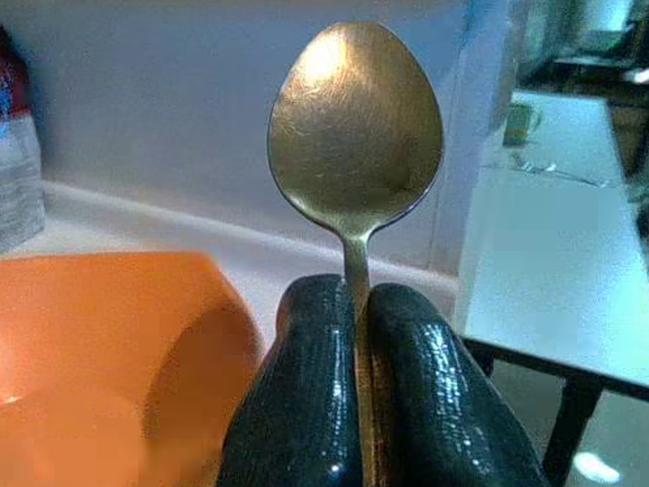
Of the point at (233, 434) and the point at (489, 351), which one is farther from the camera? The farther one is the point at (489, 351).
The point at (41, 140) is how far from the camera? Close to 430 mm.
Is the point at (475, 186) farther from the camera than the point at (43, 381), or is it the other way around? The more distant is the point at (475, 186).
